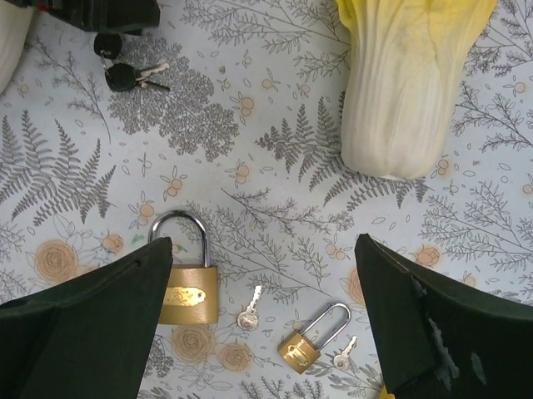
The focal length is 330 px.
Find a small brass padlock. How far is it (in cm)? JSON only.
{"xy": [296, 351], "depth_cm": 28.8}
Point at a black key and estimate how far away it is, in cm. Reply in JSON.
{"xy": [108, 45], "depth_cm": 27.4}
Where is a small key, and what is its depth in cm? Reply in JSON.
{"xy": [341, 361], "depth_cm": 29.8}
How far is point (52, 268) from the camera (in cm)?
30.0
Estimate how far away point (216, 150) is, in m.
0.292
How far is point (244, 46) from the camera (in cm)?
28.7
